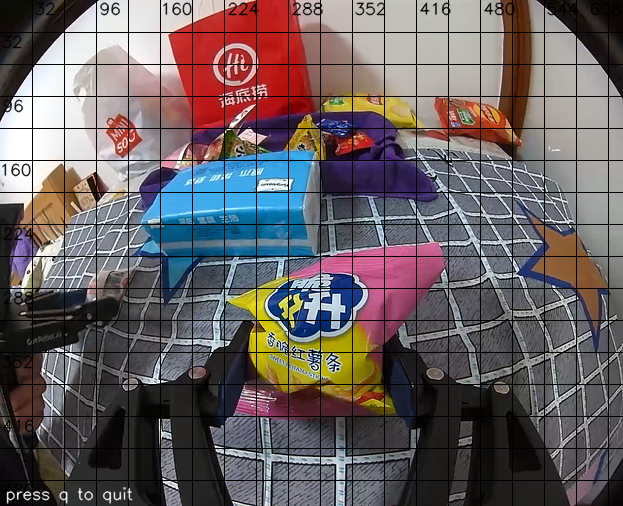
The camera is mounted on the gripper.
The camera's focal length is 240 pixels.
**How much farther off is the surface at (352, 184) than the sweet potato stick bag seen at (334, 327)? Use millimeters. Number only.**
149

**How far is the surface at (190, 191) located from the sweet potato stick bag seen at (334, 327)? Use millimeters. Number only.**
172

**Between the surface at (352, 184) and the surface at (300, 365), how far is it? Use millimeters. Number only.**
194

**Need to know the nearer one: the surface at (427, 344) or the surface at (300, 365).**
surface at (300, 365)

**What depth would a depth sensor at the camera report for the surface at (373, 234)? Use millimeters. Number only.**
204

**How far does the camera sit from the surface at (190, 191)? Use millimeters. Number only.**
179

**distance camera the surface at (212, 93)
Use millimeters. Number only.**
325

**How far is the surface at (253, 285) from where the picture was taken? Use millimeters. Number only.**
181

